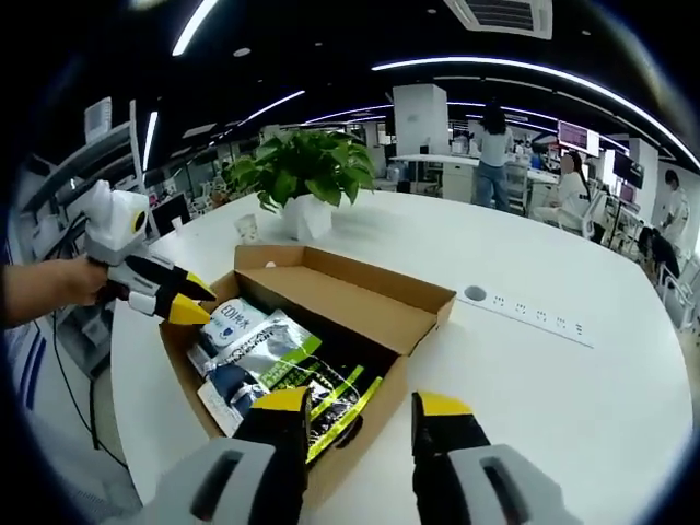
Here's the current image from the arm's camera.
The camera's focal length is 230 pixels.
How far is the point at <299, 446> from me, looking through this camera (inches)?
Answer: About 2.5 in from the camera.
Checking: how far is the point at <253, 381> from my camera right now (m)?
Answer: It's 0.187 m away.
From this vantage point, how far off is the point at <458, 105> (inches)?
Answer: The depth is 172.5 in.
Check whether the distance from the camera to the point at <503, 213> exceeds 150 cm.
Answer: nope
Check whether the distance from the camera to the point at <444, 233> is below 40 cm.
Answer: nope
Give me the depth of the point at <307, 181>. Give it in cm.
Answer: The depth is 47.0 cm.
